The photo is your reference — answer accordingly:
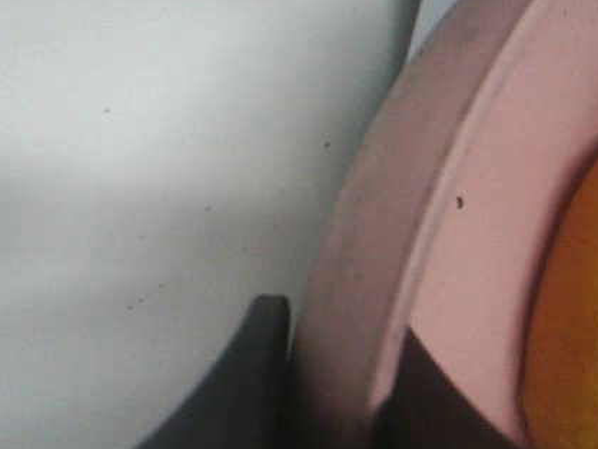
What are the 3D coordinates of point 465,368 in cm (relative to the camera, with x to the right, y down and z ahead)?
(3.4, 2.9, 14.9)

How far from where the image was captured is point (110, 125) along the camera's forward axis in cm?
16.8

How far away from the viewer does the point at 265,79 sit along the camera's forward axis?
19.2 cm

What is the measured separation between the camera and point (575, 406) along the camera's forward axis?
0.145 m

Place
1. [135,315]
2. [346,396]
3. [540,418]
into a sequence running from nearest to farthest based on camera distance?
[346,396], [540,418], [135,315]

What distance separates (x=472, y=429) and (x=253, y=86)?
5.01 inches

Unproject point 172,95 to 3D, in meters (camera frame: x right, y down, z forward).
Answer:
(-0.031, -0.032, 0.176)

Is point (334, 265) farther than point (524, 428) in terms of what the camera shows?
No

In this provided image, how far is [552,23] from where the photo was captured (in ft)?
0.455

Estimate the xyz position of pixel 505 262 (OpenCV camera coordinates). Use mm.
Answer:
(44, 8, 154)

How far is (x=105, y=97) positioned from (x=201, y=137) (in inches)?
1.07

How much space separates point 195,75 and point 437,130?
0.343 feet

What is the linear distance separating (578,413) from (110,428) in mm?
108

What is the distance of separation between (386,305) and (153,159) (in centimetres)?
10.6

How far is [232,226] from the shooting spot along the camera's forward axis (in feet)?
0.633

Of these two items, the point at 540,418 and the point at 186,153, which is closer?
the point at 540,418

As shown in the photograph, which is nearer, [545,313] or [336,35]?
[545,313]

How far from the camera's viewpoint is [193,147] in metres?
0.182

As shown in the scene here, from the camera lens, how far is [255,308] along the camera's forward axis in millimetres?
113

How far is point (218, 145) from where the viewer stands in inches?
7.33

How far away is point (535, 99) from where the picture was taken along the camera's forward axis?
145mm

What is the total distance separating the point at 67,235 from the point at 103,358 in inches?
1.25

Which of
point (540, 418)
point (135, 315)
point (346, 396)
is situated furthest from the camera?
point (135, 315)
